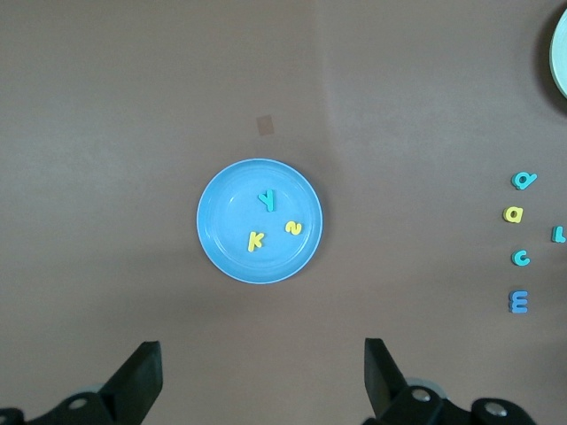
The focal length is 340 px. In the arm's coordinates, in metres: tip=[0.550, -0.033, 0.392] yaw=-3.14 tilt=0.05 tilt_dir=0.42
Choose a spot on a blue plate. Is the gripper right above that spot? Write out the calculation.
Blue plate: at (222, 239)
Going straight down, the gripper lands at: (292, 228)
Error right in the image ≈ -0.114 m
Error up in the image ≈ -0.018 m
Image right, in the arm's axes = (cos(yaw), sin(yaw)) = (cos(-3.14), sin(-3.14)) = (-1.000, -0.002)
Image up, in the arm's axes = (-sin(yaw), cos(yaw)) = (0.002, -1.000)
Move = error right × image right + error up × image up = -0.114 × (-1.000, -0.002) + (-0.018) × (0.002, -1.000) = (0.114, 0.018) m
Goal = tip + move = (0.550, -0.033) + (0.114, 0.018) = (0.664, -0.015) m
Distance to move = √(0.114² + 0.018²) = 0.115 m
Lined up (within 0.02 m)? 0.115 ≥ 0.02, so no
